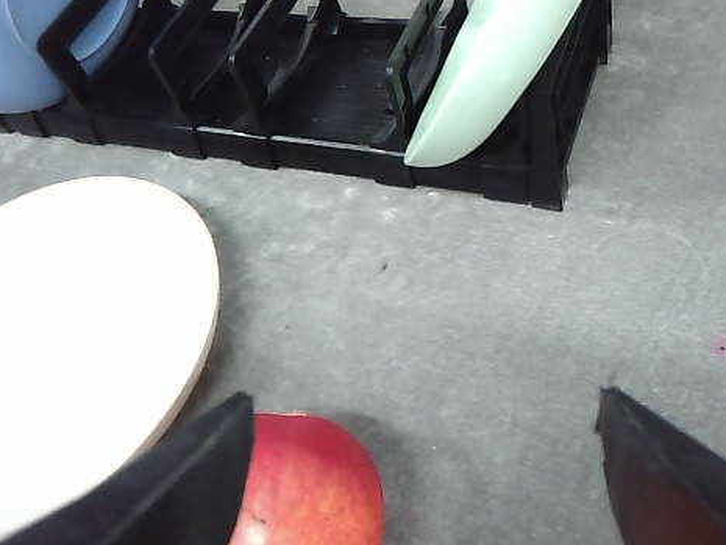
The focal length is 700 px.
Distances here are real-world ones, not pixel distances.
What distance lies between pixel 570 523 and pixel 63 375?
256 millimetres

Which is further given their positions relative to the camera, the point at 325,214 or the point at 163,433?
the point at 325,214

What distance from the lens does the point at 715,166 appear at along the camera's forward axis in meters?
0.327

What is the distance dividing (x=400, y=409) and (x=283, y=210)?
140 millimetres

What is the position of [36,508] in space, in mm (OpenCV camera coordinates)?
(-142, 103, 329)

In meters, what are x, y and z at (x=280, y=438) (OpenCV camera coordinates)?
(-0.027, 0.055, 0.243)

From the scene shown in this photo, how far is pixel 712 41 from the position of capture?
36.9 centimetres

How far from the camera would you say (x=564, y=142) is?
0.329m

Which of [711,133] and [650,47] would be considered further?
[650,47]

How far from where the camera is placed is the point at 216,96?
43.8cm

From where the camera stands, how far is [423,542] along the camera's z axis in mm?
277

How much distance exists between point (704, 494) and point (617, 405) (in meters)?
0.031

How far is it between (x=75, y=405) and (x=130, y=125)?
0.173 m

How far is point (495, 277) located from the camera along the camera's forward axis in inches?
13.00

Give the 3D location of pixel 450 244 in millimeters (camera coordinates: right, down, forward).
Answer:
(43, -14, 348)

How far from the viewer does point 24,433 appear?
1.184 ft

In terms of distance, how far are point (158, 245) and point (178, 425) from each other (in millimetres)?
112

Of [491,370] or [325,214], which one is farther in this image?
[325,214]

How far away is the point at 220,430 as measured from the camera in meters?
0.111

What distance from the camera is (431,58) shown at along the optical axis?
1.244ft

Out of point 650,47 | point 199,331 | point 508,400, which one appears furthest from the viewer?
point 650,47

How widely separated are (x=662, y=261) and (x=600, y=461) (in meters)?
0.096

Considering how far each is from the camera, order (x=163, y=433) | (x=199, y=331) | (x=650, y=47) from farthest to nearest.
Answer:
(x=650, y=47), (x=199, y=331), (x=163, y=433)
